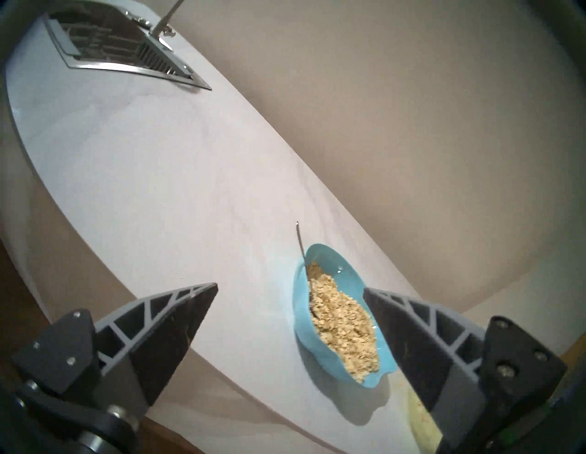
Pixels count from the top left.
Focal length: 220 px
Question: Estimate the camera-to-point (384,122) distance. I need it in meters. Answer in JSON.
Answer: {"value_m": 0.94}

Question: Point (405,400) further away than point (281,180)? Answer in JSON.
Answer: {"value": false}

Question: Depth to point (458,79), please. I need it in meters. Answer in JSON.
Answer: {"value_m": 0.78}

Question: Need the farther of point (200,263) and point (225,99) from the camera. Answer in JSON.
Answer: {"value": "point (225,99)"}

